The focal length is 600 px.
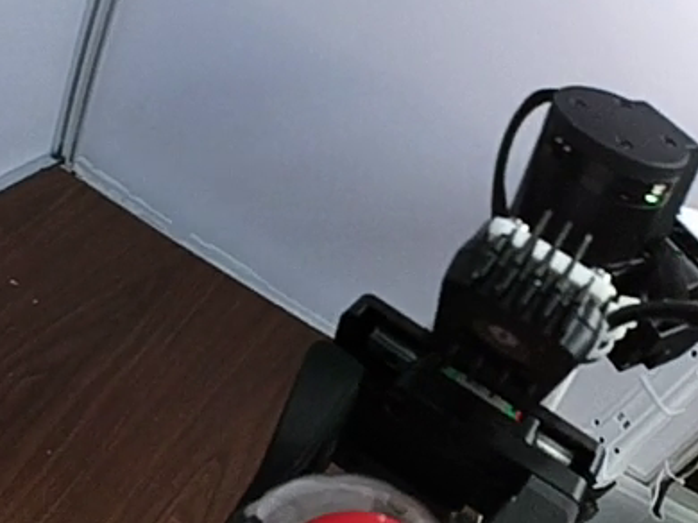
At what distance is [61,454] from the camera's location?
47.5 cm

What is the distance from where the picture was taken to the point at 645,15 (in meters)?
0.548

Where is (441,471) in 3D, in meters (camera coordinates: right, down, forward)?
(0.030, 0.069, 0.189)

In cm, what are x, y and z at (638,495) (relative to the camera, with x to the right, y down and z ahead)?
(41.8, 34.3, 76.6)

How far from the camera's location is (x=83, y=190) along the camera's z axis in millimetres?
762

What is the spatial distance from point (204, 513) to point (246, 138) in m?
0.455

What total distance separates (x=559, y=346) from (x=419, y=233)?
611mm

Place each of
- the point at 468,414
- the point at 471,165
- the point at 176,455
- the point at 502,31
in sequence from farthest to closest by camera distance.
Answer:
the point at 471,165, the point at 502,31, the point at 176,455, the point at 468,414

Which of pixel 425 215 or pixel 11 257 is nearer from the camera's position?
pixel 11 257

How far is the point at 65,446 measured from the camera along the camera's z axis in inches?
19.00

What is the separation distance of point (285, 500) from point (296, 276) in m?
0.713

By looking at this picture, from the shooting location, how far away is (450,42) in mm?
626

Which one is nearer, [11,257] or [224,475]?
[224,475]

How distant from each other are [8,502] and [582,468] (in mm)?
446

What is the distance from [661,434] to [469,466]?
728 millimetres

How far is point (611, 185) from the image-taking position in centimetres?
19.4

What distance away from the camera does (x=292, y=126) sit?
2.370ft

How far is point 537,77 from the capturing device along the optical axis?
614mm

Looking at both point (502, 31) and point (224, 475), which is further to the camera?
point (502, 31)

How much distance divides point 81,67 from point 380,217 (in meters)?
0.463

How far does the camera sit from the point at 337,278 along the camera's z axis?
792mm

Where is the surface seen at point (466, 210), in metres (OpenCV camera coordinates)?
(0.139, -0.060, 0.704)

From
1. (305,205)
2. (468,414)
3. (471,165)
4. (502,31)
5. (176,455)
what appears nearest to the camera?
(468,414)
